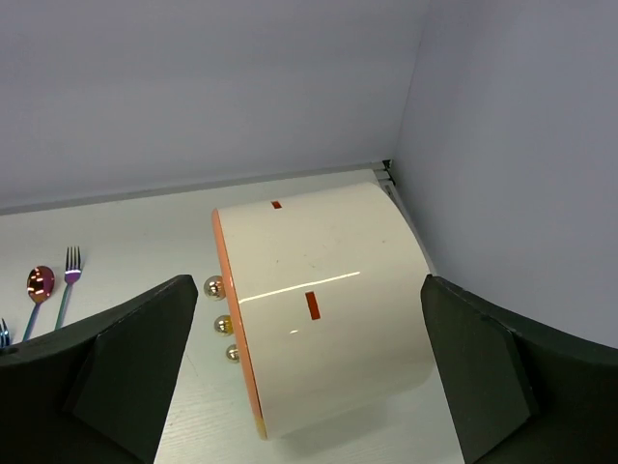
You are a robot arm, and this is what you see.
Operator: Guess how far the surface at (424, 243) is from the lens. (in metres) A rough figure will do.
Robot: 0.71 metres
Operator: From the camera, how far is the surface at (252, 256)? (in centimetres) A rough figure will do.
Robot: 31 centimetres
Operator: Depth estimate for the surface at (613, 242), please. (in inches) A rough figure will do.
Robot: 14 inches
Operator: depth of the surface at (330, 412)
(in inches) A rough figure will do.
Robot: 13 inches
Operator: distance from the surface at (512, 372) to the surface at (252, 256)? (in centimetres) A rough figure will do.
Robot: 25 centimetres
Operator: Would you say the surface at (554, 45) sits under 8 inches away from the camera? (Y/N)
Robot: N
